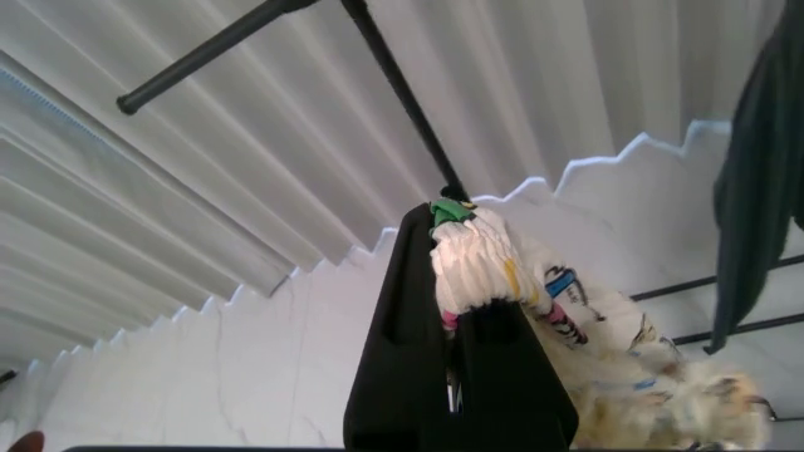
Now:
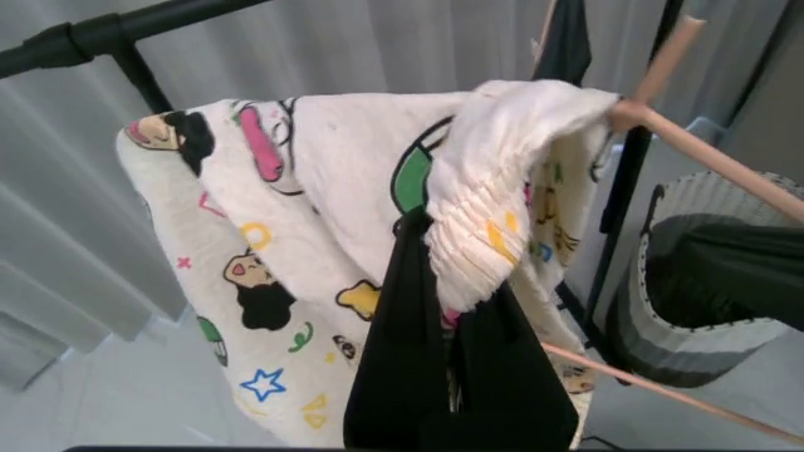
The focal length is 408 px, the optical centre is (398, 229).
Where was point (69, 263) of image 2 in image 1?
[294, 199]
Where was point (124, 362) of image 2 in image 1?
[335, 283]
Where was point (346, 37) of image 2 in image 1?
out of view
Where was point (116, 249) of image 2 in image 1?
[326, 187]
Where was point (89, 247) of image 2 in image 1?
[307, 186]
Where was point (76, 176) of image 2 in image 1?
[296, 125]
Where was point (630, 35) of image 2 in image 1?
out of view
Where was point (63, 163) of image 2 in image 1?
[288, 115]
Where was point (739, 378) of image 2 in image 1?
out of view
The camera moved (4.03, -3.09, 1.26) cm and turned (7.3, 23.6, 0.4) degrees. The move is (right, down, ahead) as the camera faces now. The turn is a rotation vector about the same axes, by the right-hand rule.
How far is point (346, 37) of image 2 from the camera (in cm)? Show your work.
In image 1: out of view, so can't triangulate
Depth ≈ 105.8 cm
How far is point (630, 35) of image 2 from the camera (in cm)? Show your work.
In image 1: out of view, so can't triangulate
Depth ≈ 134.0 cm
